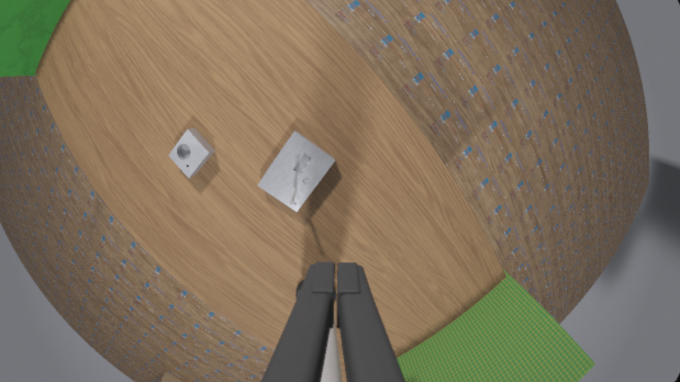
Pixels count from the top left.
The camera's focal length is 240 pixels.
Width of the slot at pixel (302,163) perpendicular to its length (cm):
1.4
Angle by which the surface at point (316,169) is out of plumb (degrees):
90
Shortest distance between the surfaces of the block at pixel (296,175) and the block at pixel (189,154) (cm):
10.5
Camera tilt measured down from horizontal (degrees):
72
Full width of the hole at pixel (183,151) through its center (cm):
3.0
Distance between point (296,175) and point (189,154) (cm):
20.9
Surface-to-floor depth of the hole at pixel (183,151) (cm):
1.7
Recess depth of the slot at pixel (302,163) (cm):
0.8
